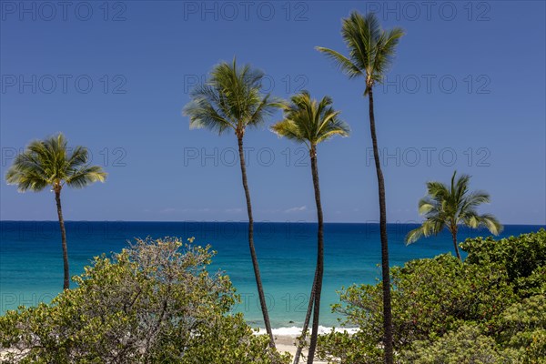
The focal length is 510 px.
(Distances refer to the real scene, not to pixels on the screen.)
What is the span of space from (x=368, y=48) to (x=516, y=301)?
11.4 metres

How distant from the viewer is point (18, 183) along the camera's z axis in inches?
1198

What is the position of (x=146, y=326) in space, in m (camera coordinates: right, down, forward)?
(-3.33, 3.81, 13.56)

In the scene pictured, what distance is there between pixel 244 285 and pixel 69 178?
133 ft

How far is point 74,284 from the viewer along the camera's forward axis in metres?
63.3

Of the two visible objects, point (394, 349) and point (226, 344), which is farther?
point (394, 349)

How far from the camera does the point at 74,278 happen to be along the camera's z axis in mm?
14398

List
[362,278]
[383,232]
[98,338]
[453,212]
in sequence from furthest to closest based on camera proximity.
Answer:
[362,278] → [453,212] → [383,232] → [98,338]

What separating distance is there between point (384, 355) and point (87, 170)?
22191 millimetres

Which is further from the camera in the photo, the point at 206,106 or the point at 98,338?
the point at 206,106

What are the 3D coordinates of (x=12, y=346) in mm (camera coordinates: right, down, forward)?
(-6922, 4361, 13633)

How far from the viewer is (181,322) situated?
45.9ft

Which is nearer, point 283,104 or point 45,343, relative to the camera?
point 45,343

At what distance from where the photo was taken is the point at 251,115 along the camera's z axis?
76.2 ft

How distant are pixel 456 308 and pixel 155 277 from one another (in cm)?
1214

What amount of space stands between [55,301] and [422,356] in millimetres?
10761

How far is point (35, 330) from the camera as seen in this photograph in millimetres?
13461

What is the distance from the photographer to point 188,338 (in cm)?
1396

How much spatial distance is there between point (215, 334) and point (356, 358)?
6.98 meters

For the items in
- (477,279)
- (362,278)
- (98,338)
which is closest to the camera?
(98,338)

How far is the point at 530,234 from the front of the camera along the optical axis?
2392 centimetres

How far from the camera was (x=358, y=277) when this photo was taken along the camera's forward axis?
79375mm

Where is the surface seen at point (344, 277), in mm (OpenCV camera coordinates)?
(11016, 14665, 79188)
